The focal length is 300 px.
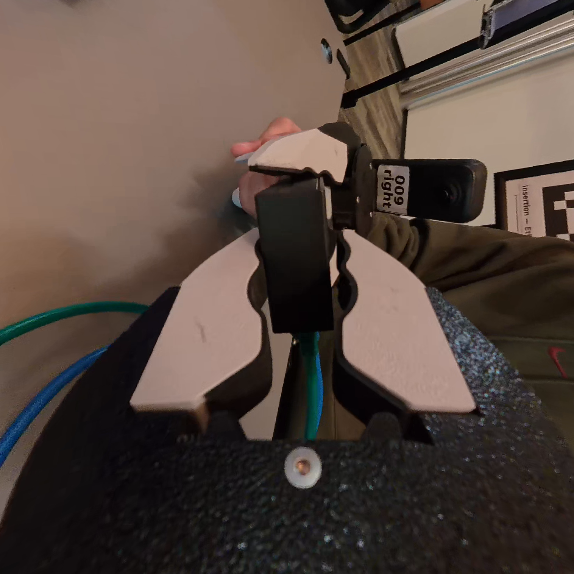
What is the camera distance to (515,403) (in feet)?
0.20

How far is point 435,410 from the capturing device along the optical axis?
0.06 metres

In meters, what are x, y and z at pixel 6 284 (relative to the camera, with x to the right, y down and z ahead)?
(-0.140, -0.004, 0.163)

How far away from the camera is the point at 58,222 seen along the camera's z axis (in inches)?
7.02

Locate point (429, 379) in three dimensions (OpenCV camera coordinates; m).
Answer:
(0.032, 0.019, 0.067)

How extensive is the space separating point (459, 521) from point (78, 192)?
22.3 cm

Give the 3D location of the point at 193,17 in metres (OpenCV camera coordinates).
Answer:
(-0.080, -0.235, 0.246)

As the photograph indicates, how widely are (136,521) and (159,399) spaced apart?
0.073 feet

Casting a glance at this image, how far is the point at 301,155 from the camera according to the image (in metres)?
0.15

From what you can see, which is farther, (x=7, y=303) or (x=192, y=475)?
(x=7, y=303)

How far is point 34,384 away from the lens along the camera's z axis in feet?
0.57

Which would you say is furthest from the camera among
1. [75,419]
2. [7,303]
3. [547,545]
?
[7,303]

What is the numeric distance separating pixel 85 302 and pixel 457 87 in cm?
410.5

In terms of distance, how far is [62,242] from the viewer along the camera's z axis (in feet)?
0.59

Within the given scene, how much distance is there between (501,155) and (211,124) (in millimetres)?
3322

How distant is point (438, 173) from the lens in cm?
20.7

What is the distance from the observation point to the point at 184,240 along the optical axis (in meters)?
0.24

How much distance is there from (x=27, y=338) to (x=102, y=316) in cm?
3.6

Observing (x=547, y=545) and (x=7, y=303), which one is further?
(x=7, y=303)

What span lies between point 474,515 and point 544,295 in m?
0.44

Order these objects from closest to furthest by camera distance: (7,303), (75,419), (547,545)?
(547,545), (75,419), (7,303)

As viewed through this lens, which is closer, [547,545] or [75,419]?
[547,545]

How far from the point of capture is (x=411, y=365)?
70 millimetres
